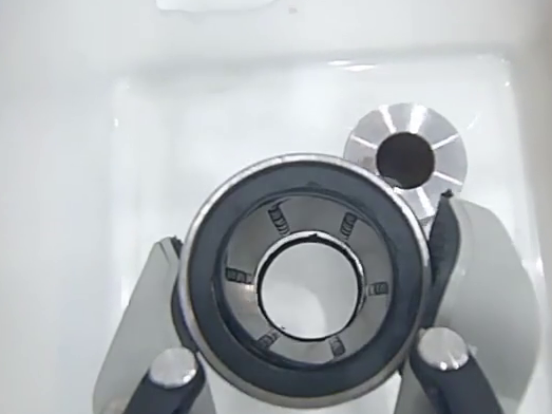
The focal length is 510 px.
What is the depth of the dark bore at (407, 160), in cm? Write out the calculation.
Actual size ~ 1.8 cm
Edge pixels: (380, 143), (430, 176)
Size in the image = sqrt((430 - 380)**2 + (176 - 143)**2) = 60 px
Depth = focal length * actual size / size in the image = 510 * 1.8 / 60 = 15.3 cm
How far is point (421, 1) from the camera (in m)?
0.182
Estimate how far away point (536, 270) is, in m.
0.197
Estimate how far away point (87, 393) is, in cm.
19.0
